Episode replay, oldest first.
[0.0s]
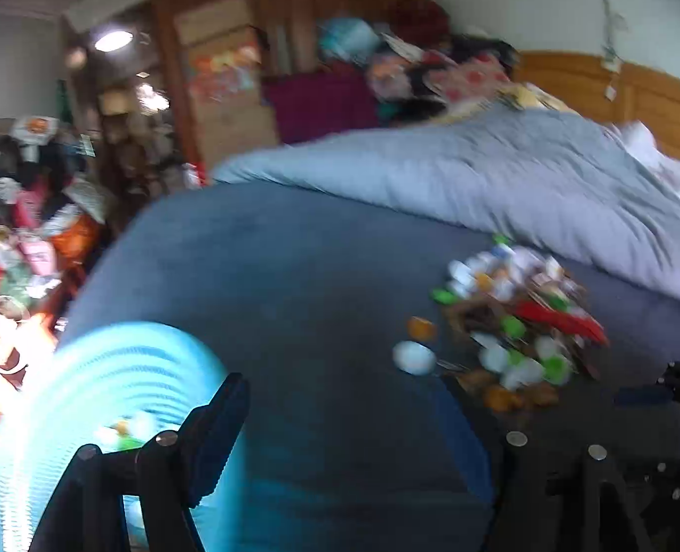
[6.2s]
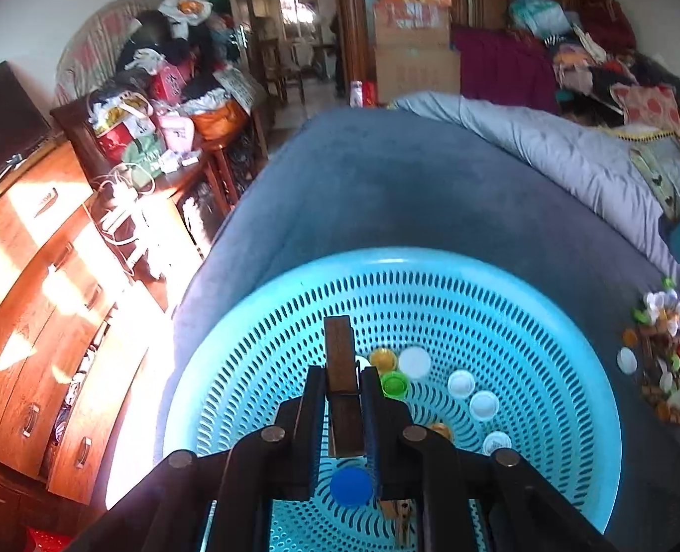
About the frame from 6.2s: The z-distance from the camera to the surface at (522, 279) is 42.0 cm.
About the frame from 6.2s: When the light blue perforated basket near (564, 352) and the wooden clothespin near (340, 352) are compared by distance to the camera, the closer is the wooden clothespin.
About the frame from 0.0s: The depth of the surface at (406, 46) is 143.0 cm.
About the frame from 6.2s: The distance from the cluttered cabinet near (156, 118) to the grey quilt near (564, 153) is 156.9 cm.
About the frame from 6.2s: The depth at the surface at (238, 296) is 43.2 cm.
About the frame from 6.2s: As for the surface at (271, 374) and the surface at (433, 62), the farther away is the surface at (433, 62).
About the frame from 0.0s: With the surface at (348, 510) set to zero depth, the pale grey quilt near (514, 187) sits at 31.1 cm.
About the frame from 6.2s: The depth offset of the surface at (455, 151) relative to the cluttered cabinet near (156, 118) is -31.3 cm.
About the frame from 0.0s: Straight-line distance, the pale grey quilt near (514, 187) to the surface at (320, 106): 128.3 cm.
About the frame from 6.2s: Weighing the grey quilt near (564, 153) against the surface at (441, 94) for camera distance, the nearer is the grey quilt near (564, 153).
